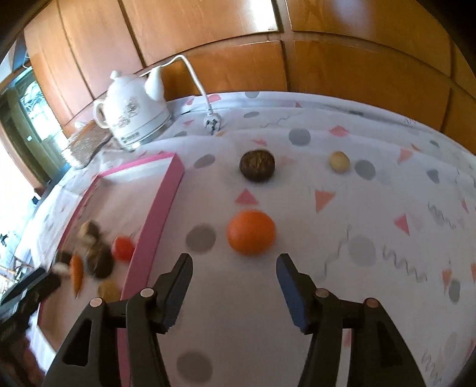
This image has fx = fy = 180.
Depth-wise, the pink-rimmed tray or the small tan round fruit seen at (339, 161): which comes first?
I'd say the small tan round fruit.

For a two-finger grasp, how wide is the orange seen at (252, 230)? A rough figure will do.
Something like 4cm.

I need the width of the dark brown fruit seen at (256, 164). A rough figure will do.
Probably around 4cm.

